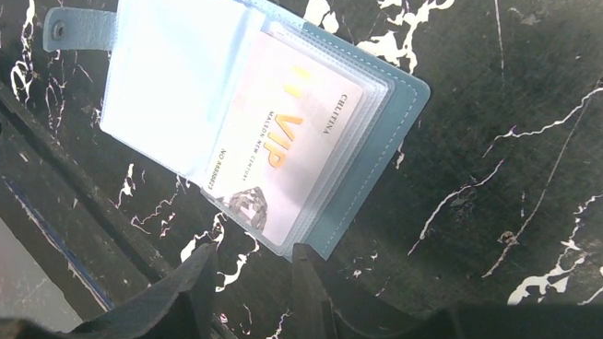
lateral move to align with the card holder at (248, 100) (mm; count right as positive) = -2
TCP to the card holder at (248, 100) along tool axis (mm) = 69
